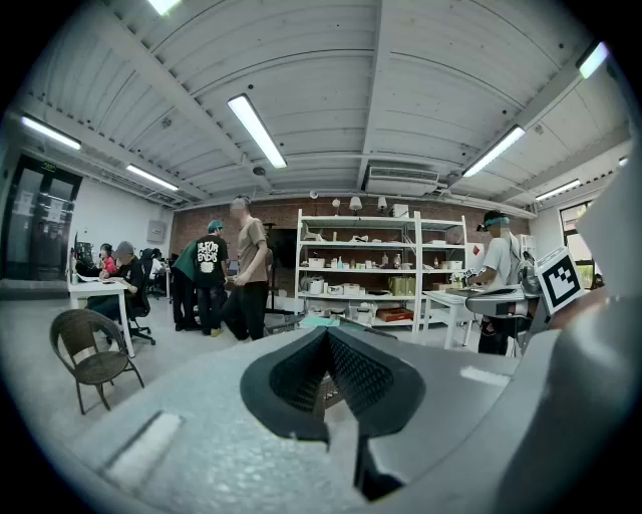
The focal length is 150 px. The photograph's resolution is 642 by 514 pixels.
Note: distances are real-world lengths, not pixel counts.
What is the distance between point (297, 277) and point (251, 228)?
127.4 centimetres

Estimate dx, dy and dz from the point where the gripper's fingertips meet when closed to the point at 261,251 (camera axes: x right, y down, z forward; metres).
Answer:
(-0.551, -0.072, 1.158)

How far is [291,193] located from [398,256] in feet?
8.099

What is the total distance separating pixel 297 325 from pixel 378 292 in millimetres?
1787

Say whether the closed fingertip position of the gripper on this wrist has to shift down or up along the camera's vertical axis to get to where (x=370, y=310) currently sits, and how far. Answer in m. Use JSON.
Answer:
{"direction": "down", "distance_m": 0.775}

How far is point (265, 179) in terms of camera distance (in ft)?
9.443

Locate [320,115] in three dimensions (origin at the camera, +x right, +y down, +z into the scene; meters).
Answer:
(-0.038, -1.686, 1.480)

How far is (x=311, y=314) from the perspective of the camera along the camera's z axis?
7.459 feet

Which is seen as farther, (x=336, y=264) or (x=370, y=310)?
(x=336, y=264)

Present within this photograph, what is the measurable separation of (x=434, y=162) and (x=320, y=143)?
1826 mm

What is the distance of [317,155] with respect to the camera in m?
2.101

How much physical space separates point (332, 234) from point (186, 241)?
13.538 ft

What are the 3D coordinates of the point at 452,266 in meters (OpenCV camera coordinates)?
(2.195, 0.221, 2.119)

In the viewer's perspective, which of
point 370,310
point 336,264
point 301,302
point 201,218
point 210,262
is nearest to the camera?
point 210,262

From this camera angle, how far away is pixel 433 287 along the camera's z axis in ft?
7.619

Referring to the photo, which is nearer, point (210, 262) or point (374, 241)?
point (210, 262)

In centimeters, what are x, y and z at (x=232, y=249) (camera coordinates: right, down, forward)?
(-213.5, -9.6, 323.5)

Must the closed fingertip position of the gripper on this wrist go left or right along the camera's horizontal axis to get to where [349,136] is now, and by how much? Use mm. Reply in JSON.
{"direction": "right", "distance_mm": 355}

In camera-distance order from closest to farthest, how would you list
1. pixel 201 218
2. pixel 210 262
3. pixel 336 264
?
pixel 210 262 < pixel 336 264 < pixel 201 218

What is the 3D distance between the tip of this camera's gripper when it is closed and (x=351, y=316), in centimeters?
228.5

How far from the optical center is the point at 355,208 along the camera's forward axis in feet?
8.096

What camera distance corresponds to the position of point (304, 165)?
2539mm

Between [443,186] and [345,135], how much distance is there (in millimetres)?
2223

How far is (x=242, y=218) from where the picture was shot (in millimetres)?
1369

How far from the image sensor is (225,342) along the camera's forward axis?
5.274 ft

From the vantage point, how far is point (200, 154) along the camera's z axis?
1909 millimetres

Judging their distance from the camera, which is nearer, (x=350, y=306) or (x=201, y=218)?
(x=350, y=306)
